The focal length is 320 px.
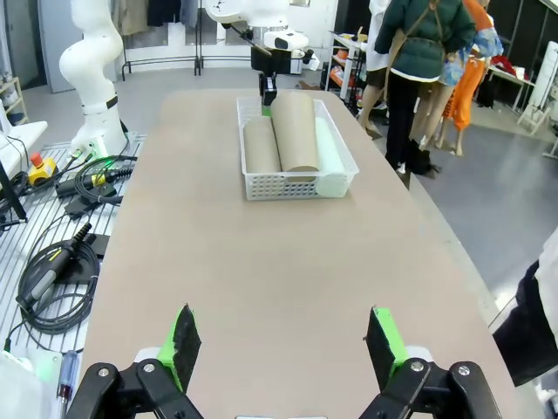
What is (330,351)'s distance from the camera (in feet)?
1.267

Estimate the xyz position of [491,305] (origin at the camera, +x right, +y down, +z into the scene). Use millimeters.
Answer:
(1183, 471, 1456)

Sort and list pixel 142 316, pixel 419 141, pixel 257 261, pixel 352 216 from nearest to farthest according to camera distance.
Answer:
pixel 142 316
pixel 257 261
pixel 352 216
pixel 419 141

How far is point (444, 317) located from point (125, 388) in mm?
472

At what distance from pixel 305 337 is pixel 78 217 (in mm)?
654

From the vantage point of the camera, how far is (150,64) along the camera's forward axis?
137.39 inches

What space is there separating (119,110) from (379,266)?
3041mm

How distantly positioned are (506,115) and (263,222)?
17.600 ft

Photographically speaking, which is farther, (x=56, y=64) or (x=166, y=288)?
(x=56, y=64)

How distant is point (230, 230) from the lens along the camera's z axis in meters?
0.528

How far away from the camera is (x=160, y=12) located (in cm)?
293.5

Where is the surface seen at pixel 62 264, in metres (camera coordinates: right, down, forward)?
(-0.459, 0.088, 0.551)

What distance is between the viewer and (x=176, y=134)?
748mm

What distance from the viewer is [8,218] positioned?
25.71 inches

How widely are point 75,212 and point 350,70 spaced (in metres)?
2.772

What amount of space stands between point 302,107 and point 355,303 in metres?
0.353

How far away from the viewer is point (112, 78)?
3267mm

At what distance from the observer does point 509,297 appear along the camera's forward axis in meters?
1.495

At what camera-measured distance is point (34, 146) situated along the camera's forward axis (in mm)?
904

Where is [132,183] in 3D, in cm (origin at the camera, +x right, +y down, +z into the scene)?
(-30.3, -7.8, 59.4)

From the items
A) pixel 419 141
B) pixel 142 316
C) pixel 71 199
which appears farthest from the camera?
pixel 419 141

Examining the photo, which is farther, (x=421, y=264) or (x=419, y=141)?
(x=419, y=141)

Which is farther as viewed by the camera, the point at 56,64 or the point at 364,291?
the point at 56,64
